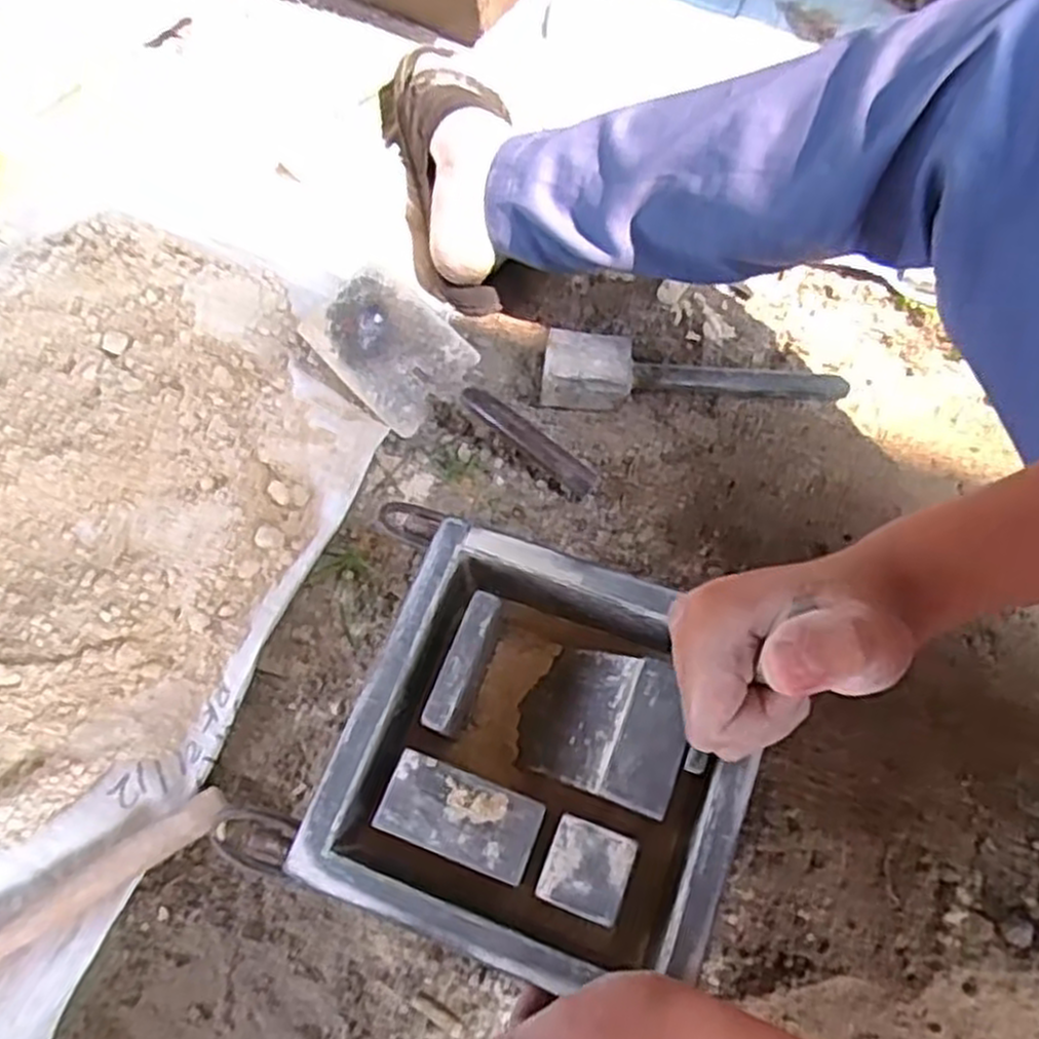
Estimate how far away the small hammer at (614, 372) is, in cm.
71.5
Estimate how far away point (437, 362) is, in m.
0.68
